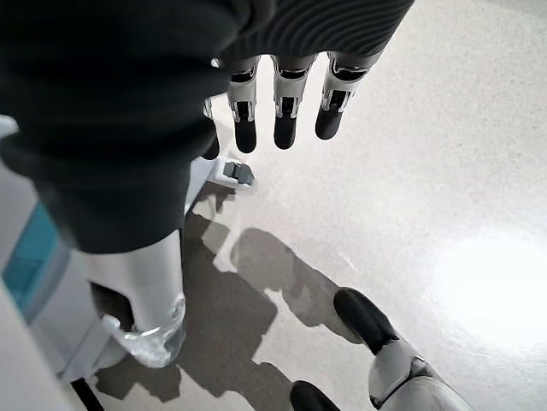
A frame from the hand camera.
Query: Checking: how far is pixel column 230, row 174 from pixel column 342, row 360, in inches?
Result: Approximately 18.2 inches.
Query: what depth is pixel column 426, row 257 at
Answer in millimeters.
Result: Looks like 515 millimeters.
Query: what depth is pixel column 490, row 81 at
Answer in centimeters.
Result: The camera is 50.4 centimeters from pixel column 490, row 81.
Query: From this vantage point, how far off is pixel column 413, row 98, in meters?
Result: 0.548 meters from the camera.
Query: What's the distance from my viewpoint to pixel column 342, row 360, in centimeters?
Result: 56.3 centimeters from the camera.
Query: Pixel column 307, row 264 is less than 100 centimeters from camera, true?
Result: Yes
